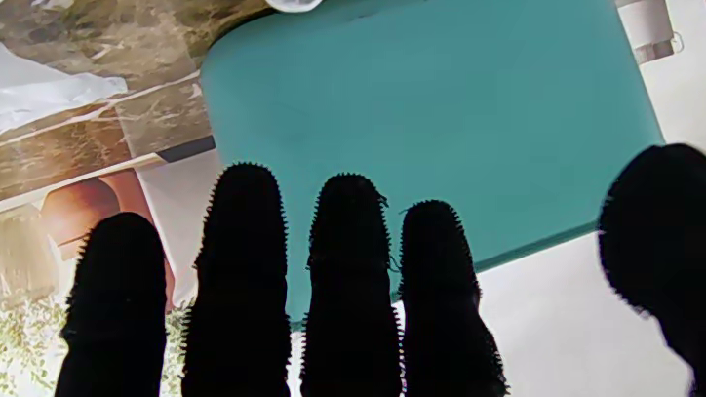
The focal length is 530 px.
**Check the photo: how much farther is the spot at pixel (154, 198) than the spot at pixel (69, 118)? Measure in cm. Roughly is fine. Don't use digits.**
twenty-five centimetres

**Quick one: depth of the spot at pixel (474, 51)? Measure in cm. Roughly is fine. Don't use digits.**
twenty-seven centimetres

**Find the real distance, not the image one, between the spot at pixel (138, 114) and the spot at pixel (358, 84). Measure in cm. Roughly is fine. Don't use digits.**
eighteen centimetres

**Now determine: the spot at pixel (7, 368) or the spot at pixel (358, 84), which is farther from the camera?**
the spot at pixel (7, 368)

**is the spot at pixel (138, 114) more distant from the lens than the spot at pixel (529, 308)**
no

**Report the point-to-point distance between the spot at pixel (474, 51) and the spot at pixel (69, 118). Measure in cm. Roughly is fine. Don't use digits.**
twenty-four centimetres

